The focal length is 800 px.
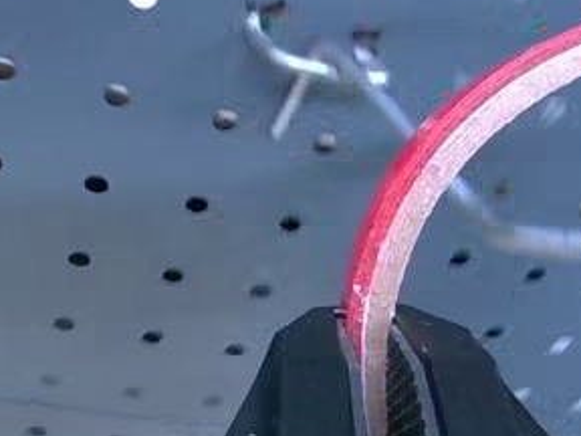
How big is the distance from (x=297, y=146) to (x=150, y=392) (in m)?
0.093

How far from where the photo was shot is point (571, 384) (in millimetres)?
255

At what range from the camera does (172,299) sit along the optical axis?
0.208 m

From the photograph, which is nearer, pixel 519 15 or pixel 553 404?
pixel 519 15

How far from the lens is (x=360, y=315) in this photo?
87 mm

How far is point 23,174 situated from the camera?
17.7 centimetres

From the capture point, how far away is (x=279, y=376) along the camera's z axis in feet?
0.250

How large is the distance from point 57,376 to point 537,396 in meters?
0.150

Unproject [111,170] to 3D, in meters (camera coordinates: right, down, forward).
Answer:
(-0.040, -0.011, 0.180)

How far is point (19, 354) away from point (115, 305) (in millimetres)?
33

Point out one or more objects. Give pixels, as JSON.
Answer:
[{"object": "wire hook", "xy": [372, 85]}]

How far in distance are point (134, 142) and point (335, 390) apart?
4.51 inches

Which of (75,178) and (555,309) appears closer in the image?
(75,178)

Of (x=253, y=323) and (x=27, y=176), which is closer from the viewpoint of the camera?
(x=27, y=176)

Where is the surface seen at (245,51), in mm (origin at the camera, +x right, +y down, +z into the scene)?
(-10, -35, 169)

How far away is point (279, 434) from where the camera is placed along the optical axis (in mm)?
69

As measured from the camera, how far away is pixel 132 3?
0.523ft

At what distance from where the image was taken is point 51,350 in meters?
0.214
